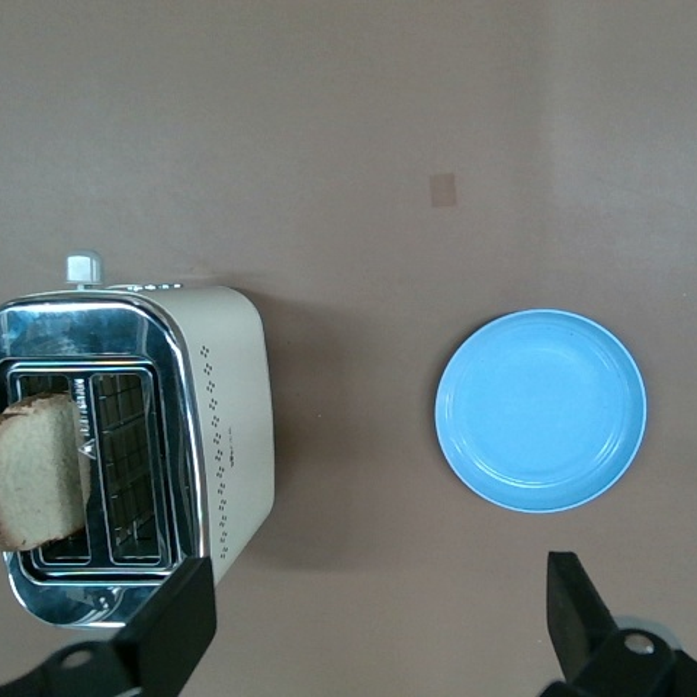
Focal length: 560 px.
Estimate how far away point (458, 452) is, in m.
0.548
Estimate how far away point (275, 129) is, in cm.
52.3
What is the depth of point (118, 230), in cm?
54.4
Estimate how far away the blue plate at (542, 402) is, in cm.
52.8
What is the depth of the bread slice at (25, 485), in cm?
38.1
